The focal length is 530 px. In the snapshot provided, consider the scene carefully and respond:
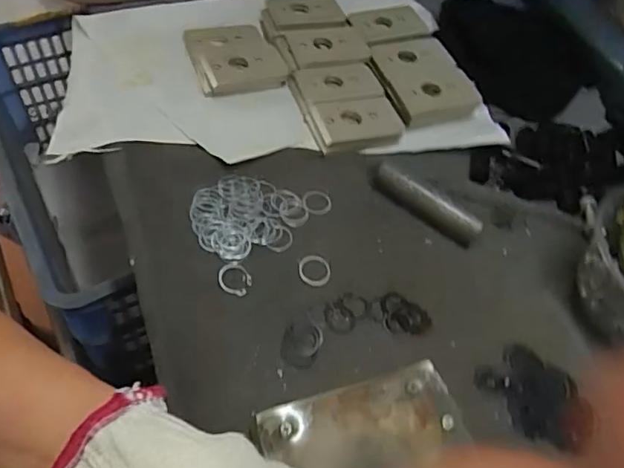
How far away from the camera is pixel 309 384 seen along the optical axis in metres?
0.342

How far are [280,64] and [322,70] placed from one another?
41 mm

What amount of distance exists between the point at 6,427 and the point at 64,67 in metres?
0.710

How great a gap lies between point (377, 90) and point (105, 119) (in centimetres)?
25.1

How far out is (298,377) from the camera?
34.3 centimetres

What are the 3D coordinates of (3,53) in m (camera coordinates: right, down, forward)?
(-0.440, -0.257, 0.729)

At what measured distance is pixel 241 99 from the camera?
0.494 metres

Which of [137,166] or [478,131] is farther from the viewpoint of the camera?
[478,131]

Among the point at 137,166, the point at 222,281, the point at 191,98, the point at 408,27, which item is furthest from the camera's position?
the point at 408,27

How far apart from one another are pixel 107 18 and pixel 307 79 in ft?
0.754

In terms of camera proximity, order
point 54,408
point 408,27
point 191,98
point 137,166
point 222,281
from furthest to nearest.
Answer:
point 408,27, point 191,98, point 137,166, point 222,281, point 54,408

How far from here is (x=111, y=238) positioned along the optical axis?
0.864 metres

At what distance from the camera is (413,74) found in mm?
503

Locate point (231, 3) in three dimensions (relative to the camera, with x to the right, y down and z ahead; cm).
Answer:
(-8.8, -25.1, 56.3)

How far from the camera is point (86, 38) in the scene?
51.0cm

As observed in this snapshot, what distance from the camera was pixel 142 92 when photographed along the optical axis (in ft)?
1.565

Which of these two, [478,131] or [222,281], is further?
[478,131]

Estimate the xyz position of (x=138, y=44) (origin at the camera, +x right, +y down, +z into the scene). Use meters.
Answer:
(-0.174, -0.191, 0.519)

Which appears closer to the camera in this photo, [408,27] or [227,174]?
[227,174]

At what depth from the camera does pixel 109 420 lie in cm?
19.9

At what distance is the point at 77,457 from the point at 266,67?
396 mm

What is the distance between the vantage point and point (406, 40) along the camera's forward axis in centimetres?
53.9

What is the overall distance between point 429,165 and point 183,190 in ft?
0.701
